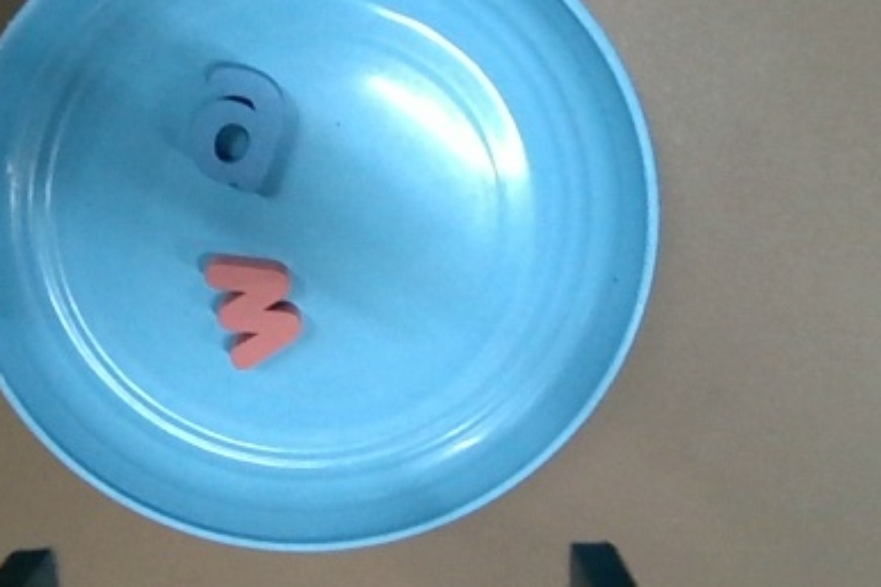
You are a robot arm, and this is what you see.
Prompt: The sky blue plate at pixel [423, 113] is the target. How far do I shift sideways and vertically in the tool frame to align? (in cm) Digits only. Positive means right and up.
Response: 2.6, 8.4

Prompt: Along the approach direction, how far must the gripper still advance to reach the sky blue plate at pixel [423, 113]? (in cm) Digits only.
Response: 10.3

